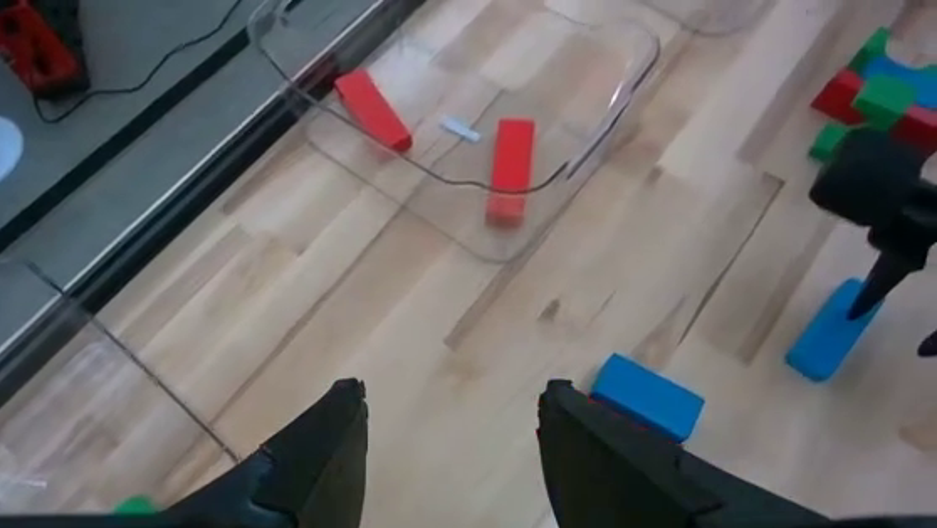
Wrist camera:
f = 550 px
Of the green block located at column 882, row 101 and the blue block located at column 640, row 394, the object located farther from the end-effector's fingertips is the green block.
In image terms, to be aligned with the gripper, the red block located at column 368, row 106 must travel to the right.
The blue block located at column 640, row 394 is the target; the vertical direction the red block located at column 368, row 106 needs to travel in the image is down.
